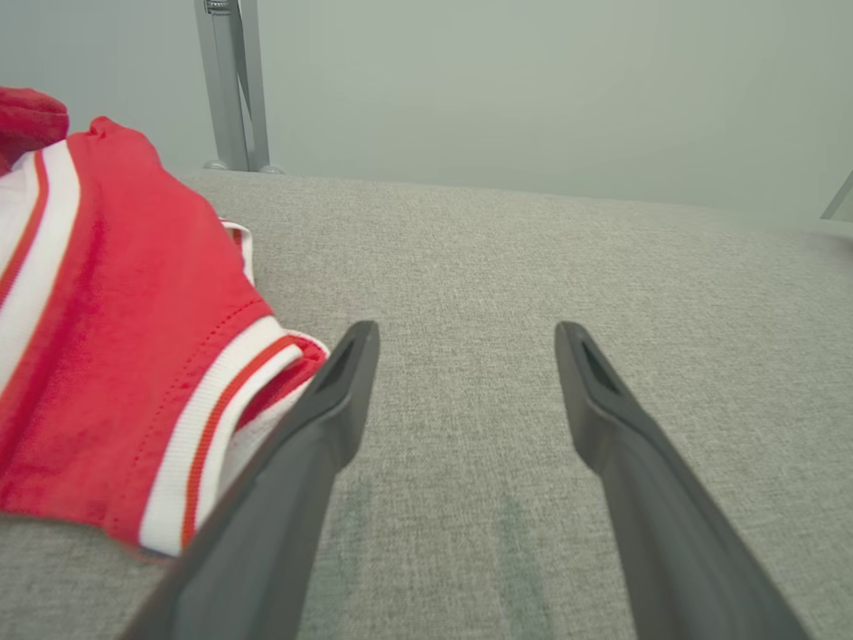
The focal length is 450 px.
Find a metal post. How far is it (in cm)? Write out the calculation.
Location: (229, 90)
Opposite edges: (207, 87), (261, 83)
Apparent size = sqrt((261 - 207)^2 + (87 - 83)^2) = 54 px
Real size: about 6.1 cm
Depth = focal length * real size / apparent size = 450 * 6.1 / 54 = 50.8 cm
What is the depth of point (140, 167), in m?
0.168
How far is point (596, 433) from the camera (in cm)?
7.7
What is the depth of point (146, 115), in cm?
51.4
